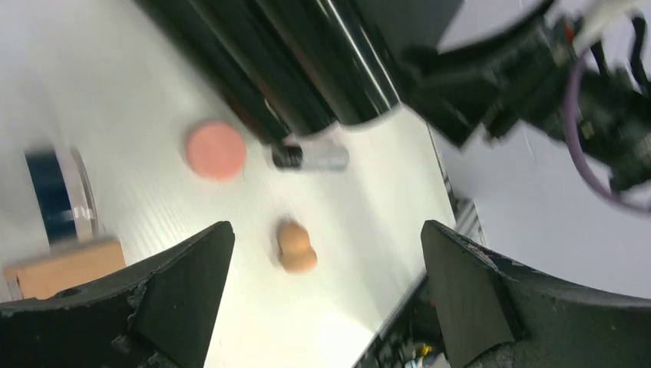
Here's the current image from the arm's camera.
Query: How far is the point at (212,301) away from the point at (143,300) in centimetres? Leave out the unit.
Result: 4.7
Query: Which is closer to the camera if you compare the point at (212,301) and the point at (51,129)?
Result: point at (212,301)
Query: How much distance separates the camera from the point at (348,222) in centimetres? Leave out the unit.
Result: 45.1
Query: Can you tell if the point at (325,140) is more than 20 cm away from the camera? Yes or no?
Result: yes
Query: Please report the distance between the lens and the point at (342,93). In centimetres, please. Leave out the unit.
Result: 21.9
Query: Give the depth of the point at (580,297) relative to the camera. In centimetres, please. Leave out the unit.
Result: 6.2
